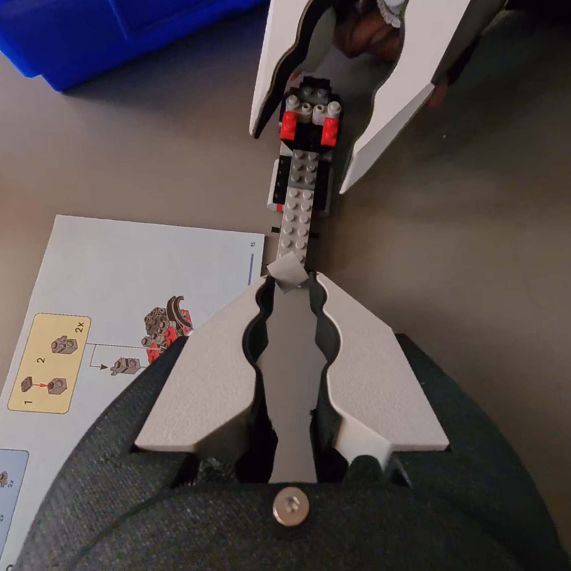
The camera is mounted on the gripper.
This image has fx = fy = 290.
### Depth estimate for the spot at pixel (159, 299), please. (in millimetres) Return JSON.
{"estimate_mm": 169}

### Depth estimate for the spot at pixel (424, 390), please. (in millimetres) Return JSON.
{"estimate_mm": 73}

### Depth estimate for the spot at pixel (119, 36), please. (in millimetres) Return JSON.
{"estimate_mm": 193}

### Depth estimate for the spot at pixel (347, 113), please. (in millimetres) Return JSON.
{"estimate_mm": 218}

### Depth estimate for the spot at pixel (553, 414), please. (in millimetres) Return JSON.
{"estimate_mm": 156}

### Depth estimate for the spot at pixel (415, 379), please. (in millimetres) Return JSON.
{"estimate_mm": 77}

